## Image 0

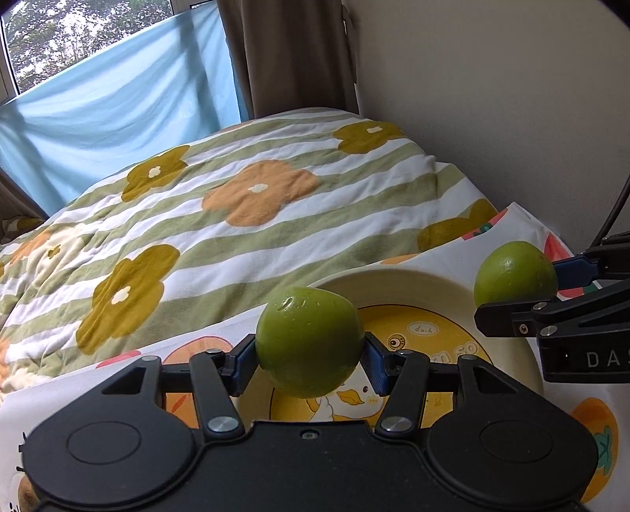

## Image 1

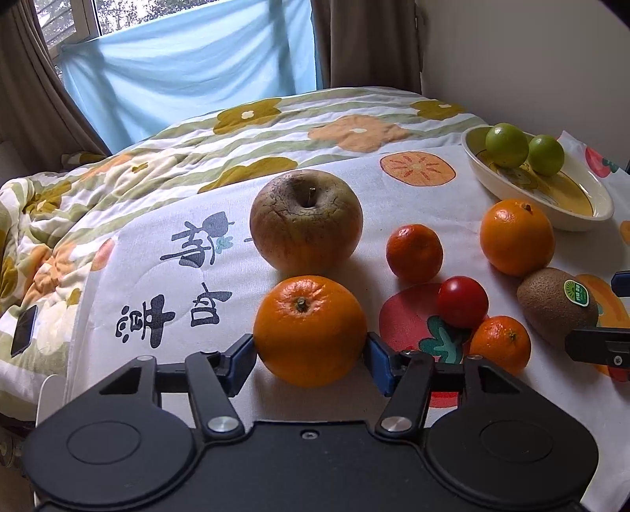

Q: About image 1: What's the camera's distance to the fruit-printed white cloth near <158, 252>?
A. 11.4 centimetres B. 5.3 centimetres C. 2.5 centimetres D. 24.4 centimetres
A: D.
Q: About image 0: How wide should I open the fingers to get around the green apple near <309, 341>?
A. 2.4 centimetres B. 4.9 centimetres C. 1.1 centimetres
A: B.
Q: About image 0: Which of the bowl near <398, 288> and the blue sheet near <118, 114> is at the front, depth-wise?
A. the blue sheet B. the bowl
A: B.
